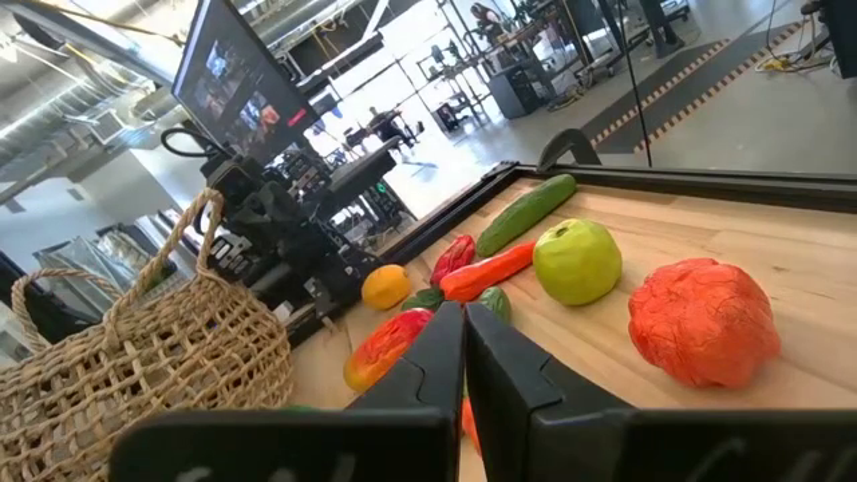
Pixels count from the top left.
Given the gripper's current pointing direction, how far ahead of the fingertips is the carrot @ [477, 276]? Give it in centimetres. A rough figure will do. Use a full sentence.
The fingertips would draw level with the carrot @ [477, 276] after a forward move of 34 cm.
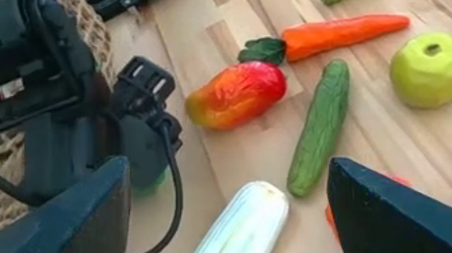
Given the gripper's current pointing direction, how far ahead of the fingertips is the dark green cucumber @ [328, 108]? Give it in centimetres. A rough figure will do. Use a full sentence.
The fingertips would draw level with the dark green cucumber @ [328, 108] after a forward move of 33 cm.
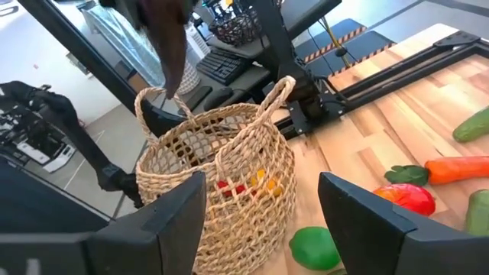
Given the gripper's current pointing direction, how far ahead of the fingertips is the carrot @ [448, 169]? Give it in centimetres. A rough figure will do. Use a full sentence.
The fingertips would draw level with the carrot @ [448, 169] after a forward move of 24 cm.
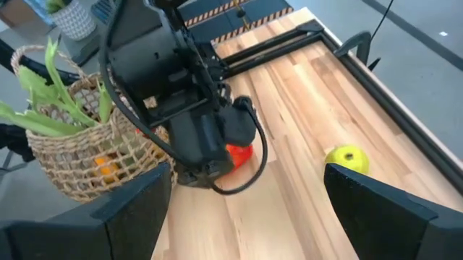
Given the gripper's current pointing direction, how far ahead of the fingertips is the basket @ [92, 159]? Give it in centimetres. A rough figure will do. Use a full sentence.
The fingertips would draw level with the basket @ [92, 159] after a forward move of 27 cm.
